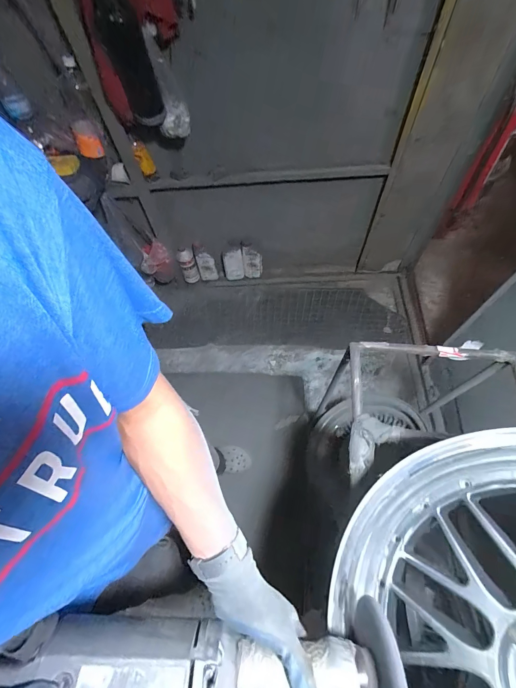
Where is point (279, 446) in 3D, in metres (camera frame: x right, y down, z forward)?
(0.087, 0.414, 1.254)

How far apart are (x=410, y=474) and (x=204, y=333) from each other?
116.9cm

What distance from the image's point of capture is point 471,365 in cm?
115.4

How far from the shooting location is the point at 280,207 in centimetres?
127.4

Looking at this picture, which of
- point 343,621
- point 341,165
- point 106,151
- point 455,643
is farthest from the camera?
point 341,165

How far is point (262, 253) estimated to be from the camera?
1.460m

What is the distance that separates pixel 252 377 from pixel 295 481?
45.3 centimetres

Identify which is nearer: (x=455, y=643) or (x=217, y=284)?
(x=455, y=643)

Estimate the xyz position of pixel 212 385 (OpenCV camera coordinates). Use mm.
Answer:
(-202, 185, 1389)

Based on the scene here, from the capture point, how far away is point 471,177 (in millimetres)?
1194

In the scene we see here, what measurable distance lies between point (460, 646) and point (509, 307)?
2.709 ft

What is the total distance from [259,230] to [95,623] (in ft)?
4.280

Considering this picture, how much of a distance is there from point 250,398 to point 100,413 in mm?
1090

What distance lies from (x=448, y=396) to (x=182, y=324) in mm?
1115

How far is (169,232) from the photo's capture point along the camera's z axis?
133.9cm

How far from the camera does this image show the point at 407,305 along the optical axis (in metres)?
1.493

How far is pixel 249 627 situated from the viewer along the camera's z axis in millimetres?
345

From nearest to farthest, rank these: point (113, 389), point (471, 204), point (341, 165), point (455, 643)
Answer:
point (113, 389) → point (455, 643) → point (341, 165) → point (471, 204)

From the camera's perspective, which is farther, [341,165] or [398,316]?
[398,316]

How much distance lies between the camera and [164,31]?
29.65 inches

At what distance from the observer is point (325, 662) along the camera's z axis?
0.350 meters

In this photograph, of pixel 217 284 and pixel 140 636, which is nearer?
pixel 140 636

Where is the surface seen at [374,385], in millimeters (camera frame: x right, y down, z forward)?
(506, 183, 1359)
